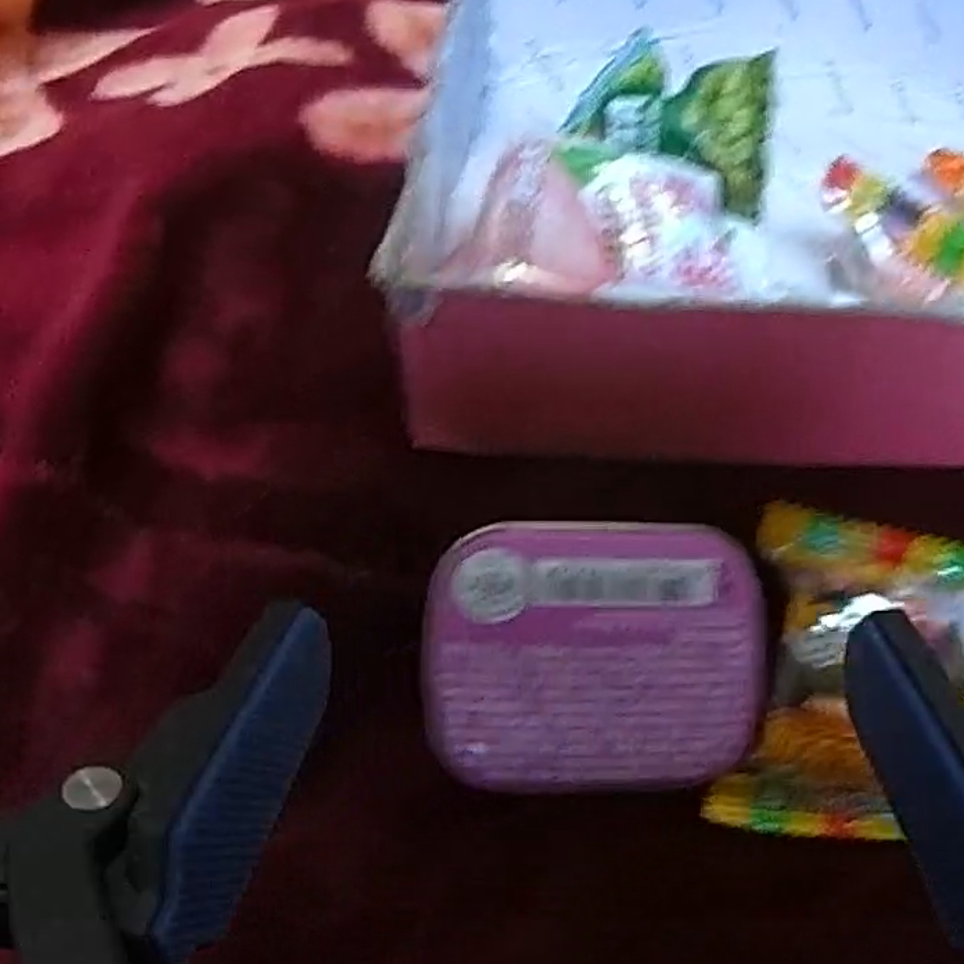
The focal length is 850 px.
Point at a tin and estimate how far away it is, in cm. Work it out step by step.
Location: (597, 655)
Endpoints: (421, 657), (769, 657)
Size in the image = 769 - 421 = 348 px
Actual size ≈ 5.9 cm
Distance = focal length × actual size / size in the image = 850 × 5.9 / 348 = 14.4 cm
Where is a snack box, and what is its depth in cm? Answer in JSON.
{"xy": [729, 389], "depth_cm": 16.0}
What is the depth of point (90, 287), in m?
0.172
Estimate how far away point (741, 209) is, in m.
0.215
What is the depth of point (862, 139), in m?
0.278
